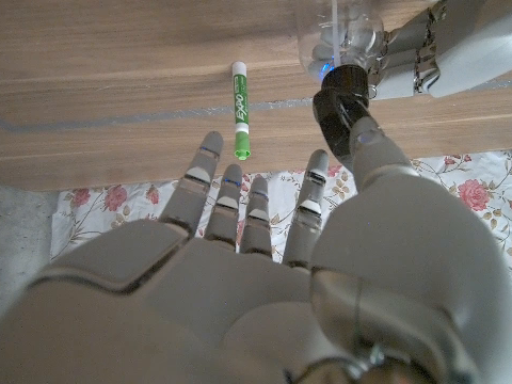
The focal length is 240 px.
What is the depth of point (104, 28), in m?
0.25
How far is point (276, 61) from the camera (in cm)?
30.6
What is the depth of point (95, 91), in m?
0.32
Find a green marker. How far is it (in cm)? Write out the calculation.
Location: (240, 112)
Endpoints: (240, 62), (242, 160)
Size in pixels = √((242 − 240)² + (160 − 62)²) = 98 px
True size ≈ 12.2 cm
Distance from the camera = focal length × true size / size in pixels = 240 × 12.2 / 98 = 29.9 cm
